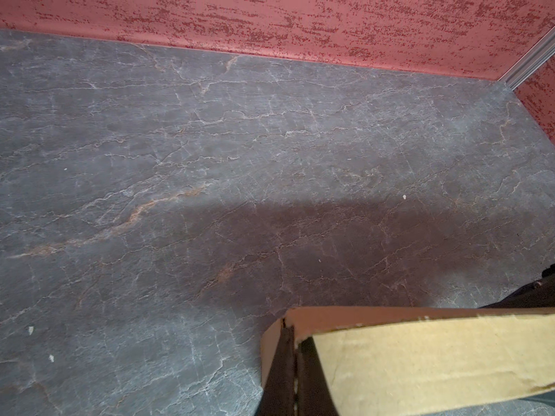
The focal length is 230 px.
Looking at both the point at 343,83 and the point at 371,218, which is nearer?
the point at 371,218

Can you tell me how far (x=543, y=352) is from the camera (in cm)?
11.8

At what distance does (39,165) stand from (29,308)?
141 mm

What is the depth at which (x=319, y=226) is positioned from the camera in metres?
0.294

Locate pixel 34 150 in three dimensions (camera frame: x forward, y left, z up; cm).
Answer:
(27.8, 26.4, 5.9)

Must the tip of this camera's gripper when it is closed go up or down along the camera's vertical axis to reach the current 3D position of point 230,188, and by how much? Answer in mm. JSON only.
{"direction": "up", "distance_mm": 74}

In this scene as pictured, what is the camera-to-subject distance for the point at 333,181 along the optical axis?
1.078 feet

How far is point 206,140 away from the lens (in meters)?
0.323

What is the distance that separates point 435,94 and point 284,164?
0.393 m

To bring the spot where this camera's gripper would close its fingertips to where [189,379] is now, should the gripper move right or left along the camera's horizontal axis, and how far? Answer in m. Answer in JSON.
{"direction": "left", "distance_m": 0.082}

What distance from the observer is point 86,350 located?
0.210 m

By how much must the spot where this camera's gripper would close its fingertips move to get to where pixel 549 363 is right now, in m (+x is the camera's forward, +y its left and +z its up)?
(0.022, -0.142, -0.029)

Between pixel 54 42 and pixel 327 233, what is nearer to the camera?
pixel 327 233

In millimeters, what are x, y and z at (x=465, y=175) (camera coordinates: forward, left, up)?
(382, -328, 53)

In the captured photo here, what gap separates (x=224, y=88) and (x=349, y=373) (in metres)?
0.377

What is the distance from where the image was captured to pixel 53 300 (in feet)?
0.729

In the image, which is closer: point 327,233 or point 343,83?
point 327,233

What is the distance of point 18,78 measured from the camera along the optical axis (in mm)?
315

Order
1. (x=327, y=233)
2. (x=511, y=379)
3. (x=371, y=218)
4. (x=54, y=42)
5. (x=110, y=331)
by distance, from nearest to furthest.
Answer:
(x=511, y=379), (x=110, y=331), (x=327, y=233), (x=371, y=218), (x=54, y=42)

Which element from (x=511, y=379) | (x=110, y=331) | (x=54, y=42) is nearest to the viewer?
(x=511, y=379)

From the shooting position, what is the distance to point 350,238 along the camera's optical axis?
0.968 ft

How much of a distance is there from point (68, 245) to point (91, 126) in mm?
141

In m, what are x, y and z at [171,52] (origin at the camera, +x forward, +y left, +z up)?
(0.383, 0.165, 0.230)

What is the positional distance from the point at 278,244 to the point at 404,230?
18.0 centimetres

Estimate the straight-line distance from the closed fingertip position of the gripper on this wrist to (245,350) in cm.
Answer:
15.7

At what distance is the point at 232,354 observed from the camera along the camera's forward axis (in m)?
0.223

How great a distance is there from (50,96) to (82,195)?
14.4 cm
